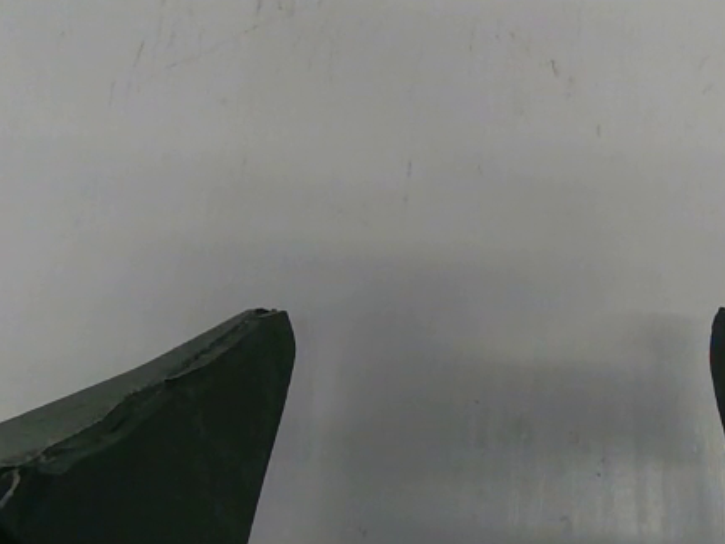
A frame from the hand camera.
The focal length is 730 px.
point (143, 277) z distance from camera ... 21.3 centimeters
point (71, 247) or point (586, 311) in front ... Point (586, 311)
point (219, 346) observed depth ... 12.5 centimeters
